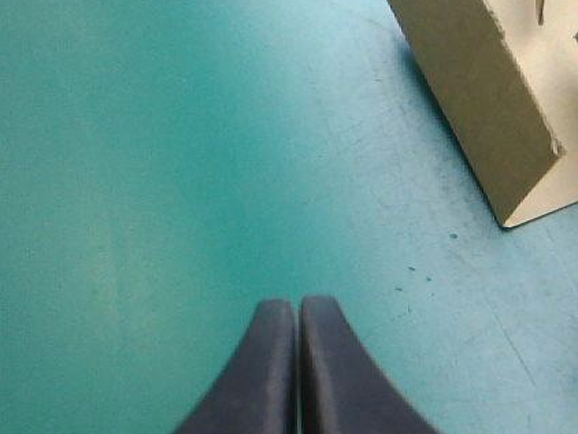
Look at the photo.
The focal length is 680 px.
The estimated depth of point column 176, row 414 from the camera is 14.6 in.
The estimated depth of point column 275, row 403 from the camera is 3.3 in.
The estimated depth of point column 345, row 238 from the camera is 15.2 in.
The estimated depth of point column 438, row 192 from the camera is 15.1 in.
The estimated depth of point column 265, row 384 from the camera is 3.5 in.
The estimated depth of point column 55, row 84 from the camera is 19.9 in.
